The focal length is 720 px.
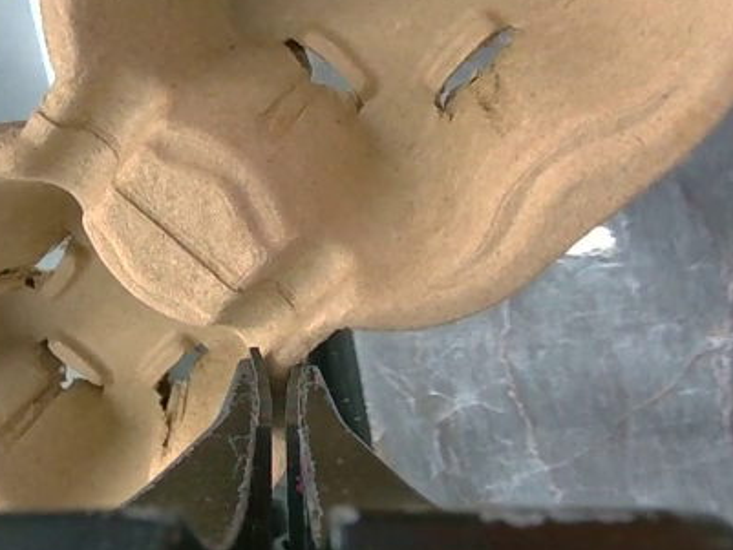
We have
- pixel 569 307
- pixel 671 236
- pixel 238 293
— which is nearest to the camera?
pixel 238 293

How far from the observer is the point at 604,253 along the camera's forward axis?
0.825ft

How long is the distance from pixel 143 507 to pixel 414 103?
3.84 inches

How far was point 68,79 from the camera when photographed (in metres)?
0.121

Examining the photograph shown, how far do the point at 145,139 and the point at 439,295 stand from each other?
0.061 m

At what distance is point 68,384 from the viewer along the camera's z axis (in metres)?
0.182

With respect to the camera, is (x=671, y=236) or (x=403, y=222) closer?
(x=403, y=222)

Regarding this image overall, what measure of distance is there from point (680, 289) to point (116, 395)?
18.0 cm

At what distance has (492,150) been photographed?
13.1 cm

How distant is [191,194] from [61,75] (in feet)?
0.101

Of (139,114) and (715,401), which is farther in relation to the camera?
(715,401)

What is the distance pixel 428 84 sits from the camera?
144 mm

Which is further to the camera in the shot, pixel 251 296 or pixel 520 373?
pixel 520 373

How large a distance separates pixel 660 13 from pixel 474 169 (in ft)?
0.124

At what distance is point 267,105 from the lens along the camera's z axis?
0.453 feet

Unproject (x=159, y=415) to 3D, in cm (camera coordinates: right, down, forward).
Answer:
(-5.2, 3.5, 17.4)

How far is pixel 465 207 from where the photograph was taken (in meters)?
0.132

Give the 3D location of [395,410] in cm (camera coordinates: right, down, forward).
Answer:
(1.2, 5.8, 30.7)

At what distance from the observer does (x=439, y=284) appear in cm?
13.2

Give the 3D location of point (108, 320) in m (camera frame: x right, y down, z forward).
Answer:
(-0.063, 0.011, 0.170)

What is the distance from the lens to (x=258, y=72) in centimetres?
14.1

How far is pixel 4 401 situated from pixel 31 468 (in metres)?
0.019

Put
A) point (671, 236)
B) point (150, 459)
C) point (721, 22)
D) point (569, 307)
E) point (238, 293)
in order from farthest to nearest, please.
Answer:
point (569, 307)
point (671, 236)
point (150, 459)
point (238, 293)
point (721, 22)
